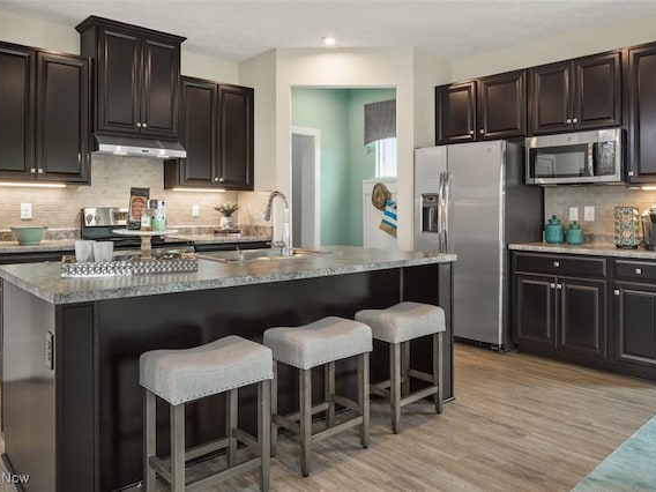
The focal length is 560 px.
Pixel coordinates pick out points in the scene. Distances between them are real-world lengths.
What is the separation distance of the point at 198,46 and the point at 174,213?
1.61m

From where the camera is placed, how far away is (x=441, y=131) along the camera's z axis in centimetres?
553

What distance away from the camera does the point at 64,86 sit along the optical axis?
4.46 metres

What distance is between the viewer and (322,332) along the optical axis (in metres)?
2.60

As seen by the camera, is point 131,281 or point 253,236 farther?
point 253,236

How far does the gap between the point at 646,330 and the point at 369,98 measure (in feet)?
14.6

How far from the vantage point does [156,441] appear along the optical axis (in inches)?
96.7

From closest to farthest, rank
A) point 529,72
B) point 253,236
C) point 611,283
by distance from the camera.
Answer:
point 611,283, point 529,72, point 253,236

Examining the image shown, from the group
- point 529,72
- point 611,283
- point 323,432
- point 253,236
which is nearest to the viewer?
point 323,432

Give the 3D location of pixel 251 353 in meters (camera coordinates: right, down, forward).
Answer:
(-0.30, 0.43, 2.22)

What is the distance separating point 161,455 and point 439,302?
5.86ft

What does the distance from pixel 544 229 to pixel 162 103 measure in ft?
11.8

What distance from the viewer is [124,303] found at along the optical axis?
91.7 inches

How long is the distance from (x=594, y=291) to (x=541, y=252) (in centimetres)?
52

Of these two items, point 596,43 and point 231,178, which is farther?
point 231,178

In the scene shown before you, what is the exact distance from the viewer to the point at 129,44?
4.74 m

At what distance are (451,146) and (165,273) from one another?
3.28 metres

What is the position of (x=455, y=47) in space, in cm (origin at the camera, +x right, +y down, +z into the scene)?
(121, -188, 528)

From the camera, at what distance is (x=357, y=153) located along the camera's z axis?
7371 mm

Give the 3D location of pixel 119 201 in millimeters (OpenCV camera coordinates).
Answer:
(-1912, -408, 5149)

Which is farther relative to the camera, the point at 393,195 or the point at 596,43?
the point at 393,195

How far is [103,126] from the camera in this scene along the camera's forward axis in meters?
4.61

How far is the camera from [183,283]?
7.16ft
